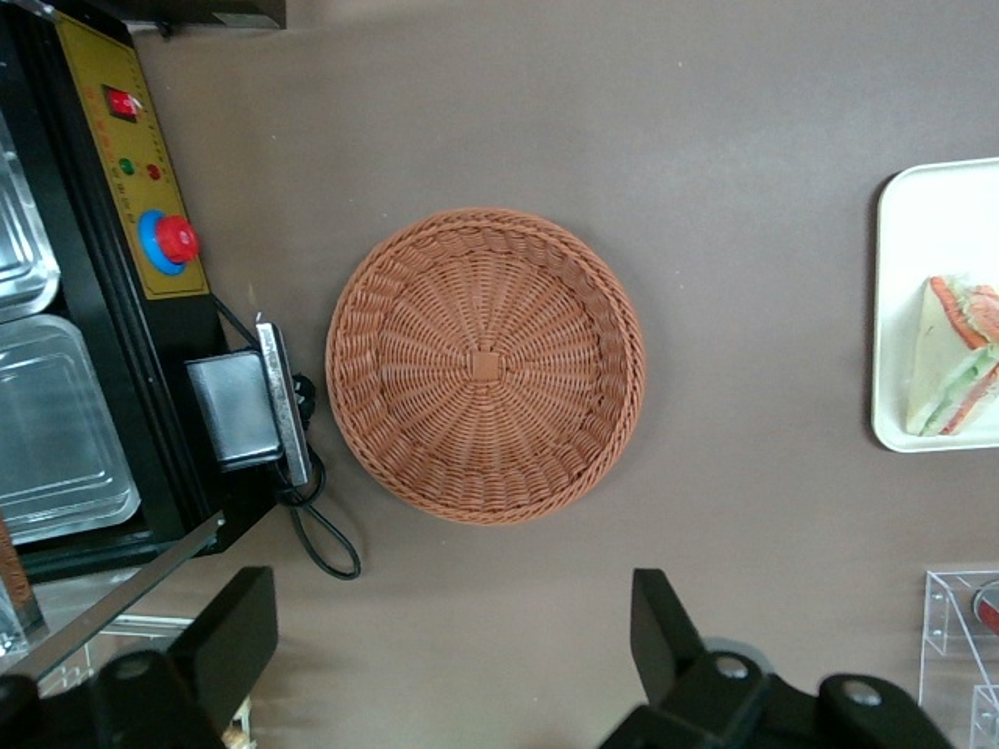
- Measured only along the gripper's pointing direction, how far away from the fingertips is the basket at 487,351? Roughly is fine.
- 43 centimeters in the pointing direction.
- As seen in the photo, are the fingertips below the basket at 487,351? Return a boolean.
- True.
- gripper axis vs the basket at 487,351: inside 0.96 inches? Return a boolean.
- True
